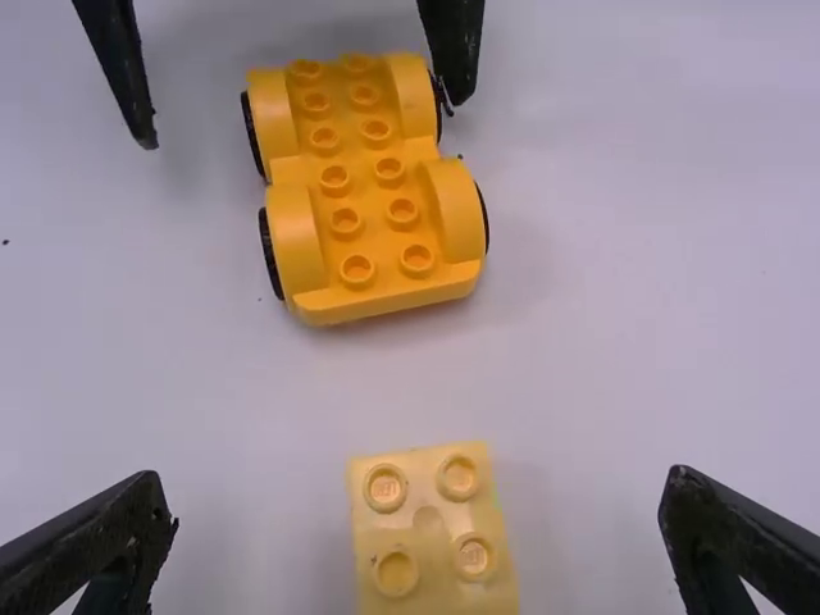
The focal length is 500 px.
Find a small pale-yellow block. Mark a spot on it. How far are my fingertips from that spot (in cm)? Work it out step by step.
Where the fingertips would meet: pixel (415, 497), depth ≈ 9.5 cm
Small pale-yellow block: pixel (433, 536), depth ≈ 10.3 cm
Ahead = object depth − fingertip depth = 10.3 − 9.5 = 0.8 cm
Right of the fingertips ≈ 0.4 cm
Down from the fingertips ≈ 1.1 cm
Distance = √(ahead² + right² + down²) = √(0.8² + 0.4² + 1.1²) = 1.4 cm
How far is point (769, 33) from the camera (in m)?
0.223
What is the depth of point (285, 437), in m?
0.131
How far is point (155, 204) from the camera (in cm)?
16.4
